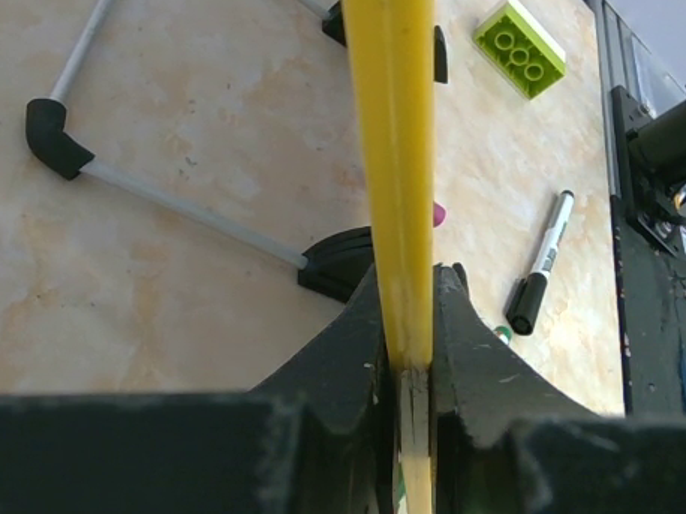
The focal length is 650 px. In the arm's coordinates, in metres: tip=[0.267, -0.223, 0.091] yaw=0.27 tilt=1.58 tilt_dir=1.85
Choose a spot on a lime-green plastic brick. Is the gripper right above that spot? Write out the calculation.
Lime-green plastic brick: at (518, 45)
Where the gripper would land: (238, 400)
Gap right in the picture ≈ 0.157 m
Gap up in the picture ≈ 0.306 m
Picture right, in the arm's axes = (cos(yaw), sin(yaw)) = (cos(0.27), sin(0.27)) = (0.964, 0.267)
Picture up, in the arm's axes = (-sin(yaw), cos(yaw)) = (-0.267, 0.964)
Move = gap right × picture right + gap up × picture up = 0.157 × (0.964, 0.267) + 0.306 × (-0.267, 0.964) = (0.070, 0.337) m
Goal = tip + move = (0.267, -0.223) + (0.070, 0.337) = (0.337, 0.114) m
Distance to move = √(0.070² + 0.337²) = 0.344 m
Lined up (within 0.02 m)? 0.344 ≥ 0.02, so no
